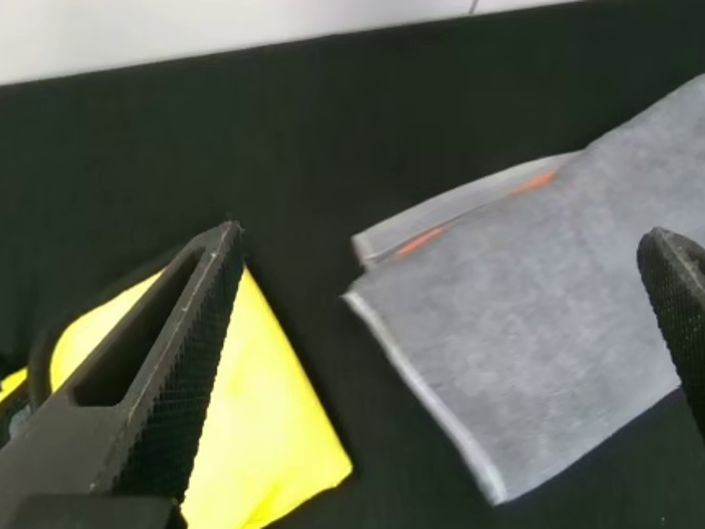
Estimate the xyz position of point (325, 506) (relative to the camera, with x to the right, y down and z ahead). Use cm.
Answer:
(-1.5, 14.0, 30.7)

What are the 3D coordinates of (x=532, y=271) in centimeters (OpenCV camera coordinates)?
(12.4, 0.5, 35.3)

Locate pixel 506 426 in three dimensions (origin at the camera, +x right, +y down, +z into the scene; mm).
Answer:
(98, 102, 325)

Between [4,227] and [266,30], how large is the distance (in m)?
0.218

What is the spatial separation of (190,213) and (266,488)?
0.181 meters

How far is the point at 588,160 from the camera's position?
381 millimetres

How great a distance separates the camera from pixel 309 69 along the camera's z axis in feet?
1.297

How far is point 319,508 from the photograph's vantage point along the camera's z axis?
1.007 feet

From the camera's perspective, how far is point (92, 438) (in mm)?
72

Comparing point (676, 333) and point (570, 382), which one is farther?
point (570, 382)

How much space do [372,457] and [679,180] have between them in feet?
0.989

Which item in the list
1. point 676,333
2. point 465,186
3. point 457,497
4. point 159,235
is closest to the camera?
point 676,333

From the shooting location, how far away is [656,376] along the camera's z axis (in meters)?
0.340

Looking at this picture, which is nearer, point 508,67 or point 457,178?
point 457,178

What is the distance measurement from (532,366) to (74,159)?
33.1 centimetres

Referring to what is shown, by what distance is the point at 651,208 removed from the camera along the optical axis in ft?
1.215

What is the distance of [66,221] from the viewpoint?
1.137ft

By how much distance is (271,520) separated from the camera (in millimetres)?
287

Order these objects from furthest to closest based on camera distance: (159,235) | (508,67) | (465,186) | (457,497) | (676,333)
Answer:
(508,67), (465,186), (159,235), (457,497), (676,333)

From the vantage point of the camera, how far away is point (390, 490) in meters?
0.313

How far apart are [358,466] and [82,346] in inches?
6.51

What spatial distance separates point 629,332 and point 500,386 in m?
0.102

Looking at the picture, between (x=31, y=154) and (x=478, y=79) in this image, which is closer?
(x=31, y=154)
